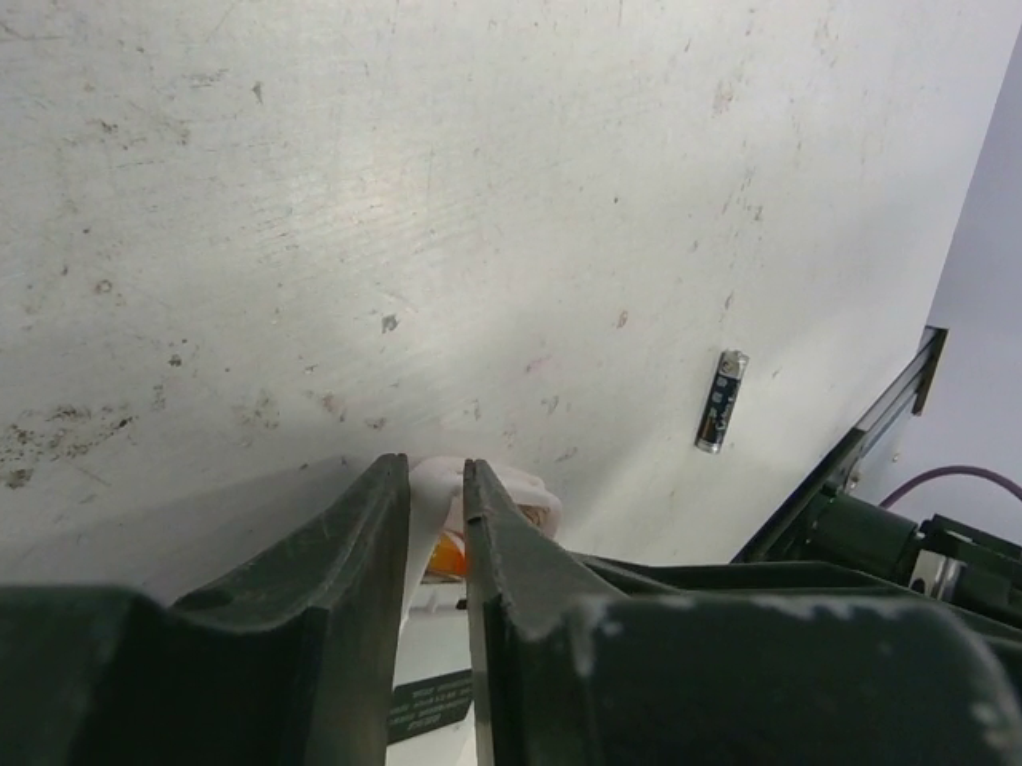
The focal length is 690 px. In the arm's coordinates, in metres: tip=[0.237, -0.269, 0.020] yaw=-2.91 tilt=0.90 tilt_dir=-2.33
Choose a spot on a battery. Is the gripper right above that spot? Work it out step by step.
Battery: pixel (733, 359)
Going straight down, the gripper lands at: (396, 449)
Error right in the image ≈ 0.172 m
Error up in the image ≈ -0.027 m, ignoring height (the point only appears above the landing spot because of the viewpoint)
Image right, in the arm's axes = (cos(yaw), sin(yaw)) = (cos(-2.91), sin(-2.91)) = (-0.973, -0.230)
Image up, in the arm's axes = (-sin(yaw), cos(yaw)) = (0.230, -0.973)
Move = error right · image right + error up · image up = 0.172 · (-0.973, -0.230) + (-0.027) · (0.230, -0.973) = (-0.174, -0.013) m
Goal = tip + move = (0.237, -0.269) + (-0.174, -0.013) = (0.063, -0.282) m
Distance to move = √((-0.174)² + (-0.013)²) = 0.174 m
Lined up (within 0.02 m)? 0.174 ≥ 0.02, so no
